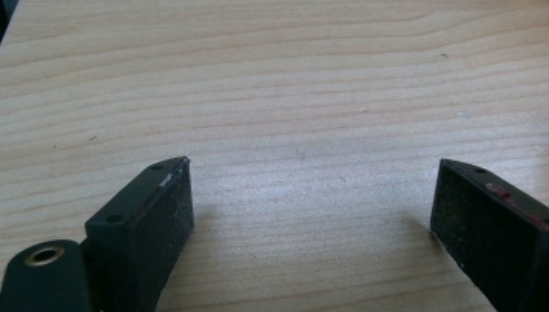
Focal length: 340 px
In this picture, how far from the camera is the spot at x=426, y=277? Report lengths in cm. The spot at x=426, y=277 sits about 9.7 centimetres away.
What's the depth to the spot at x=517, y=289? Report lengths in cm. About 6.4 centimetres from the camera.
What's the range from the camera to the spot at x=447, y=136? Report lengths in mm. 120 millimetres.
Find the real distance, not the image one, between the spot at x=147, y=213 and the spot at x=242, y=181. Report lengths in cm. Somewhere around 4.8 centimetres.
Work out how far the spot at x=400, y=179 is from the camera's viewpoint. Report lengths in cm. 11.2 centimetres from the camera.
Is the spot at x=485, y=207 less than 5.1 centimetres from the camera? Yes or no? no
